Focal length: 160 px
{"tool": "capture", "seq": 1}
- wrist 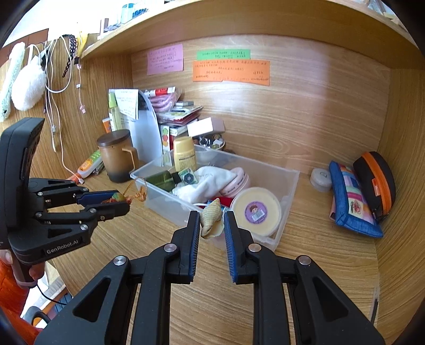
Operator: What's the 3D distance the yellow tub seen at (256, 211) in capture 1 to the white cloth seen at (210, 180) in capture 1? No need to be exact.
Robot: approx. 10 centimeters
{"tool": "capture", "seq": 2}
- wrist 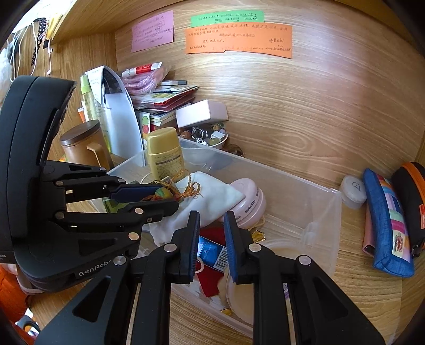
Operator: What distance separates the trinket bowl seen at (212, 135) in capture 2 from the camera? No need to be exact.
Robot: approx. 29 centimeters
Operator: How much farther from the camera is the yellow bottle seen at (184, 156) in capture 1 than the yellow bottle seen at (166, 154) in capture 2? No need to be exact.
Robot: 12 centimeters
